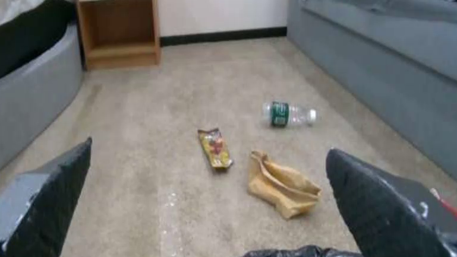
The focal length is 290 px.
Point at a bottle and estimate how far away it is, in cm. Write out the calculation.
Position in the image: (281, 115)
Opposite edges: (262, 112), (315, 119)
Span in pixels = sqrt((315 - 262)^2 + (119 - 112)^2) = 53 px
True span ≈ 17.6 cm
Depth = focal length * true span / span in pixels = 290 * 17.6 / 53 = 96.3 cm
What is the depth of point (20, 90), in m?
0.937
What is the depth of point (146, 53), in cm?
155.6
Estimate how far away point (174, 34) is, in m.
1.836
